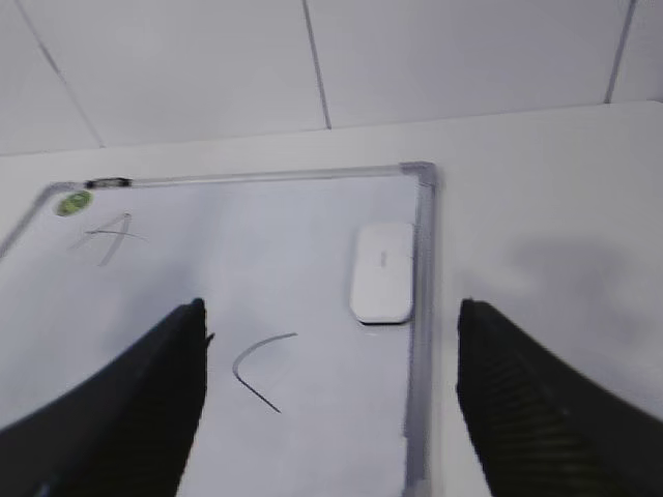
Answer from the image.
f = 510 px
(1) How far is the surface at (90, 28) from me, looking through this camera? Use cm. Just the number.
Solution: 70.2
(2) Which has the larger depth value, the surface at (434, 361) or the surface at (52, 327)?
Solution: surface at (52, 327)
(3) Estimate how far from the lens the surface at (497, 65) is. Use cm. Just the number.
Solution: 68.3
